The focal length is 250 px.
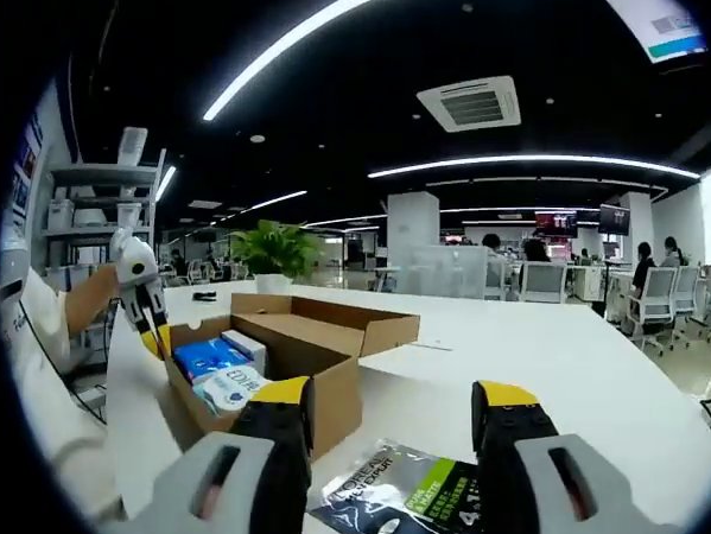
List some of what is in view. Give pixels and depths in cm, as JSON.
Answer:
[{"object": "potted plant", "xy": [275, 255], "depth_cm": 89.2}]

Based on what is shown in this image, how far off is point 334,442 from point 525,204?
5.873m

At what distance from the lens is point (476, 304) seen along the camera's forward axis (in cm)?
89.5

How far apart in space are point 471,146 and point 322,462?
155.98 inches

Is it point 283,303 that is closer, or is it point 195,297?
point 283,303

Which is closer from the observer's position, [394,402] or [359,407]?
[359,407]

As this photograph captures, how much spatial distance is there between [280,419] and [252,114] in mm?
3361

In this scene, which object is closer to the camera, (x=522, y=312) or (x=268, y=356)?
(x=268, y=356)

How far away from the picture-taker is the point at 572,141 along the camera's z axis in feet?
7.273

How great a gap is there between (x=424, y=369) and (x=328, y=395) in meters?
0.236

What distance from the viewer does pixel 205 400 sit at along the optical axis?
191mm

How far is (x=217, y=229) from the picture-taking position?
5.498 metres

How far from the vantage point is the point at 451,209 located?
5.233 meters

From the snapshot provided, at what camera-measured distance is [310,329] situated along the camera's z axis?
14.88 inches

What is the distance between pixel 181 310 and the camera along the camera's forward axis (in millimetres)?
794

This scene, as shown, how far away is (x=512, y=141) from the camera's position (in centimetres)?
275.1

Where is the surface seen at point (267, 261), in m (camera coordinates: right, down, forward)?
(-0.325, -0.020, 0.884)

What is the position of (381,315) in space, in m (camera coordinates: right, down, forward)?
(0.043, 0.080, 0.409)
